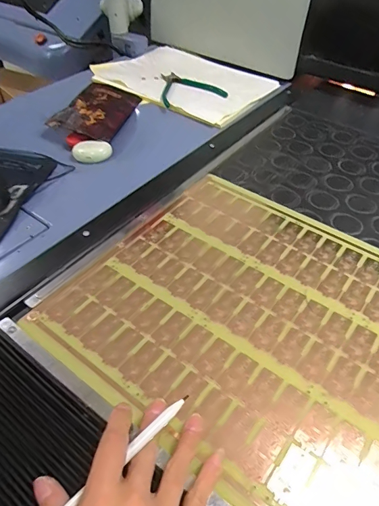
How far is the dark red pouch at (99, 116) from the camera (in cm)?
69.6
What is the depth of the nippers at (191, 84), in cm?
74.5
